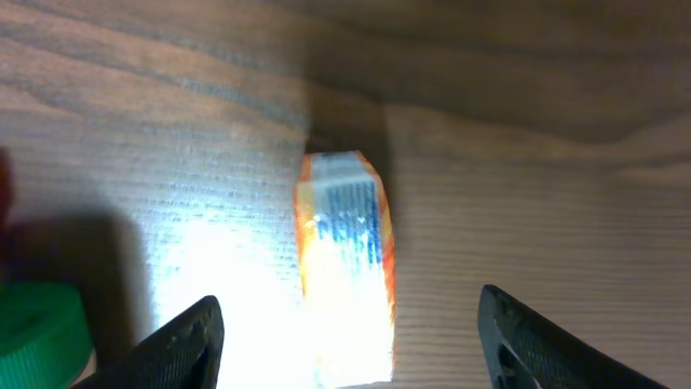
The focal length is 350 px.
Quick one: is the green ribbed lid at (46, 346) leftward of the tool tip? True or false?
true
How far away from the viewer does the green ribbed lid at (46, 346) sit?
12cm
